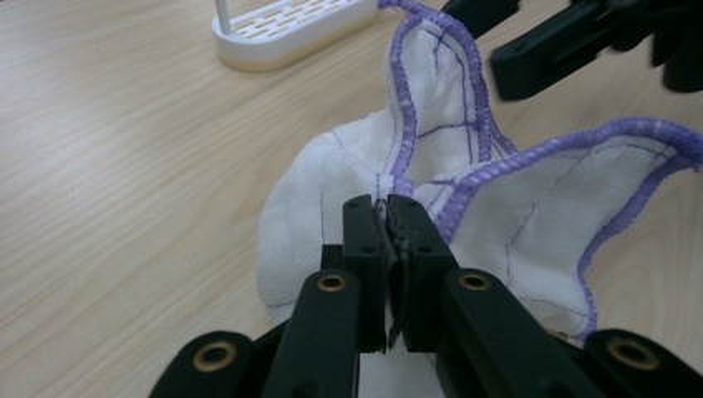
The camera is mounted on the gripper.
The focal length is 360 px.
Please tell me the depth of the purple-stitched hem at 403,100 as seen from the camera. Measure in centimeters.
Answer:
15.0
Does the point at 148,373 or the point at 290,153 sit farther from the camera?
Answer:
point at 290,153
Estimate how far from the lens the point at 118,121 is. Measure in centimeters.
Answer:
24.2
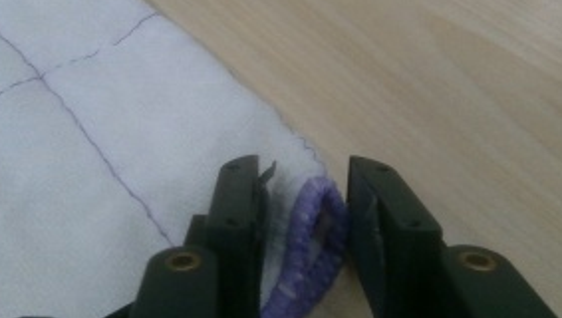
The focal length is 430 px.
Please tell me the depth of the folded purple hem at 310,231 as seen from the camera. Measure in centimeters.
Answer:
9.1
Does the point at 245,281 or the point at 557,52 sit farther from the camera?
Answer:
point at 557,52
Estimate how far from the lens the point at 179,14 is. Measure in centimeters.
Answer:
14.6
